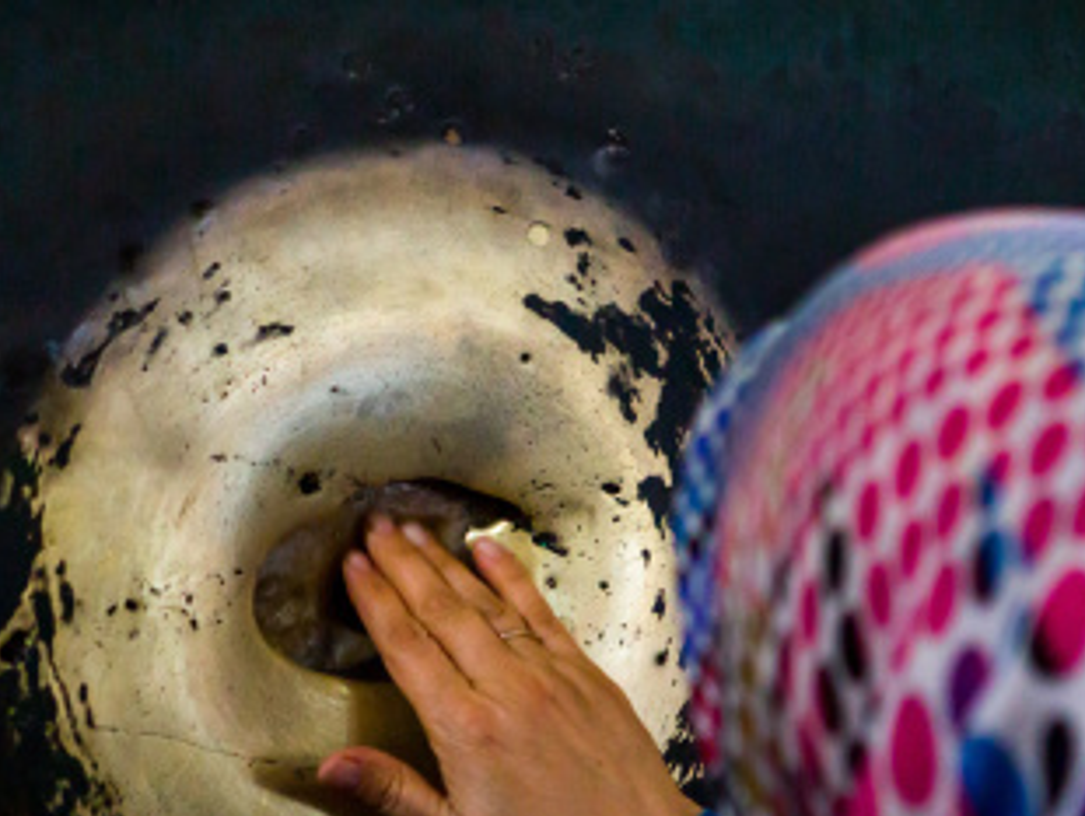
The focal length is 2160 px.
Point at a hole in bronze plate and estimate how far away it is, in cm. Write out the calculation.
Position in the image: (320, 586)
Endpoints: (267, 639), (467, 488)
Span in pixels = sqrt((467 - 267)^2 + (639 - 488)^2) = 251 px
Real span: about 8.8 cm
Distance = focal length * real span / span in pixels = 2160 * 8.8 / 251 = 75.7 cm
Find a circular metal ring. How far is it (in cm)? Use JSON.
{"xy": [274, 450], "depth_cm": 73.9}
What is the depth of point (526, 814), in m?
0.725
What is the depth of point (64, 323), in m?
0.732
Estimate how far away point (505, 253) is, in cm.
76.5
